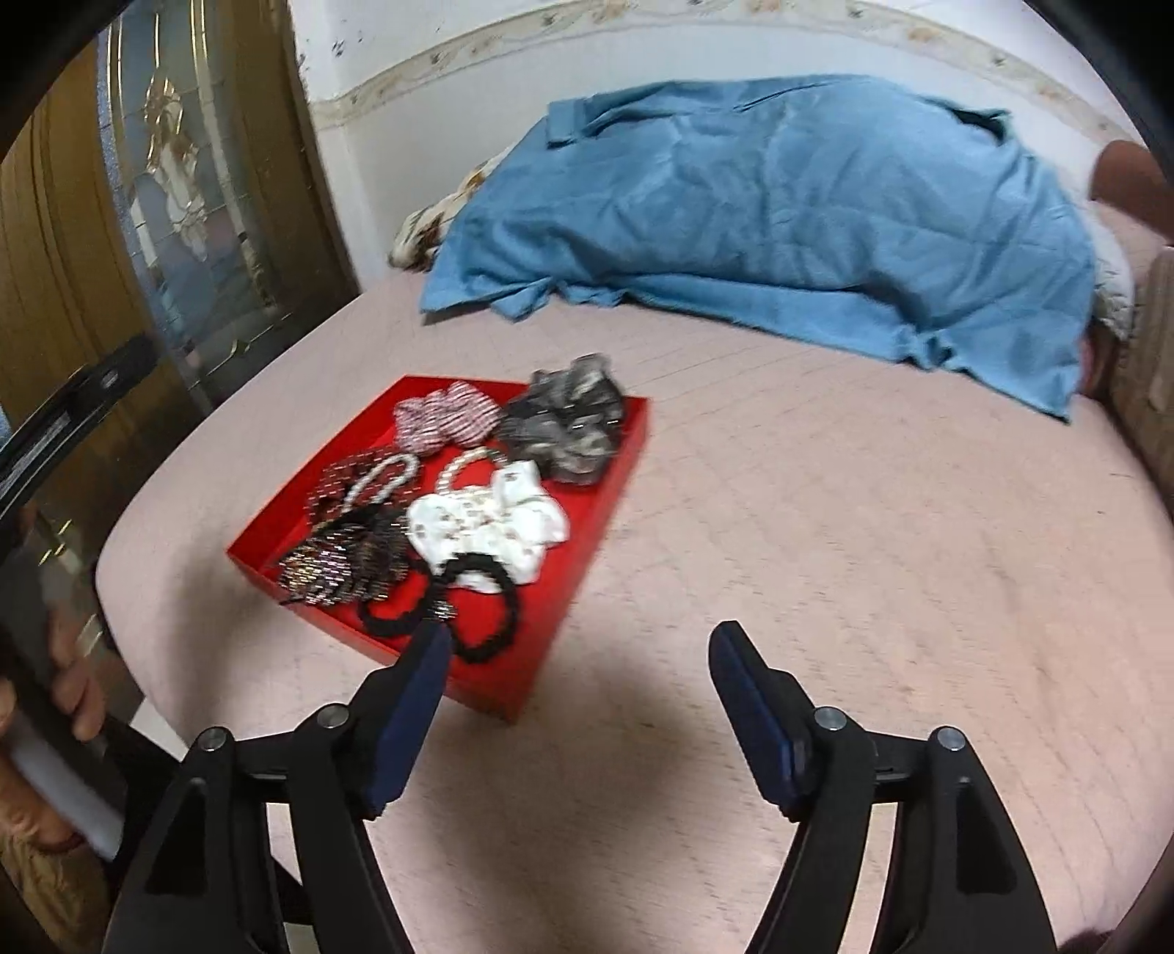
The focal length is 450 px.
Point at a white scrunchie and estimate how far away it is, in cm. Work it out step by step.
Pixel: (507, 529)
Endpoints: (422, 559), (562, 508)
Apparent size = √((562 − 422)² + (559 − 508)²) = 149 px
Real size ≈ 8.6 cm
Distance = focal length × real size / apparent size = 450 × 8.6 / 149 = 26.0 cm
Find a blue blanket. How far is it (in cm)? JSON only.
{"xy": [771, 213], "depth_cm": 41.6}
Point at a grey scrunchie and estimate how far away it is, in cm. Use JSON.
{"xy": [573, 425], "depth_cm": 29.3}
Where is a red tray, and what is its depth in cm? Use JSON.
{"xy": [587, 529], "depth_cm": 24.4}
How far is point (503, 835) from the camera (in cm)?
15.7
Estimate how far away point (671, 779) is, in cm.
17.0
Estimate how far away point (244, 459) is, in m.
0.410
